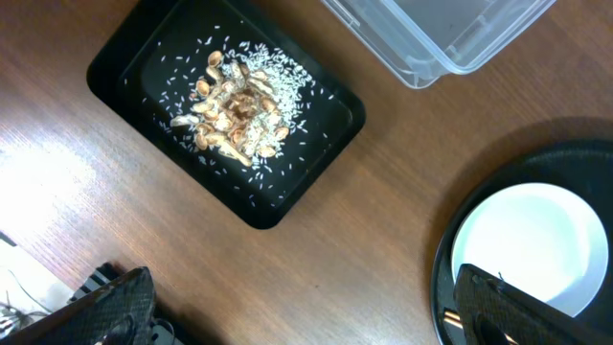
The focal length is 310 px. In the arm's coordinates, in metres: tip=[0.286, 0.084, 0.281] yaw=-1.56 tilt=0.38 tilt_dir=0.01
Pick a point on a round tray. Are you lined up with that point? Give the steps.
Round tray: pixel (571, 166)
Where the gripper would land: (307, 183)
Gap right in the picture ~ 0.323 m
Gap up in the picture ~ 0.023 m
Picture right, in the arm's axes = (cos(yaw), sin(yaw)) = (cos(-1.56), sin(-1.56)) = (0.011, -1.000)
Picture up, in the arm's axes = (-sin(yaw), cos(yaw)) = (1.000, 0.011)
Move = gap right * picture right + gap up * picture up = 0.323 * (0.011, -1.000) + 0.023 * (1.000, 0.011) = (0.027, -0.323) m
New position = tip + move = (0.286, 0.084) + (0.027, -0.323) = (0.313, -0.239) m
Length of the move = sqrt(0.027**2 + (-0.323)**2) = 0.324 m
Lined up (within 0.02 m)? 0.324 >= 0.02, so no
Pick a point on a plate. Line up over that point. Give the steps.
Plate: pixel (531, 236)
Where the gripper would land: (307, 183)
Gap right in the picture ~ 0.280 m
Gap up in the picture ~ -0.065 m
Picture right, in the arm's axes = (cos(yaw), sin(yaw)) = (cos(-1.56), sin(-1.56)) = (0.011, -1.000)
Picture up, in the arm's axes = (-sin(yaw), cos(yaw)) = (1.000, 0.011)
Move = gap right * picture right + gap up * picture up = 0.280 * (0.011, -1.000) + (-0.065) * (1.000, 0.011) = (-0.062, -0.281) m
New position = tip + move = (0.286, 0.084) + (-0.062, -0.281) = (0.224, -0.197) m
Length of the move = sqrt((-0.062)**2 + (-0.281)**2) = 0.288 m
Lined up to begin with (within 0.02 m)? 0.288 >= 0.02, so no
